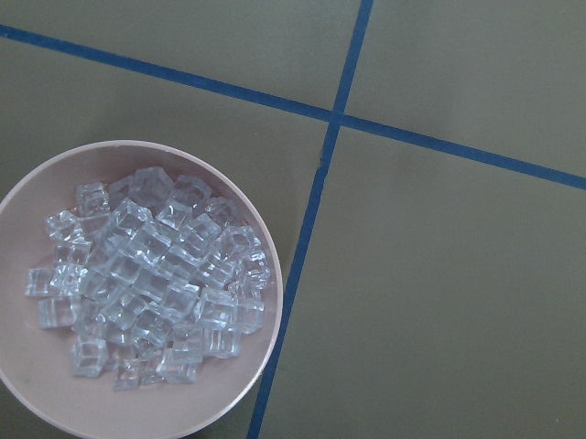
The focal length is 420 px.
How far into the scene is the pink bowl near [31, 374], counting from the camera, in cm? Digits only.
29.6
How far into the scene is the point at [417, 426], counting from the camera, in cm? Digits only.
38.2
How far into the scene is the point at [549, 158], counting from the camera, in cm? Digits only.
37.1
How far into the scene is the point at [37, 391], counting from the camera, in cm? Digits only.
29.0
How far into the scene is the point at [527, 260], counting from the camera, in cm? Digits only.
37.5
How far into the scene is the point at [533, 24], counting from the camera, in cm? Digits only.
36.4
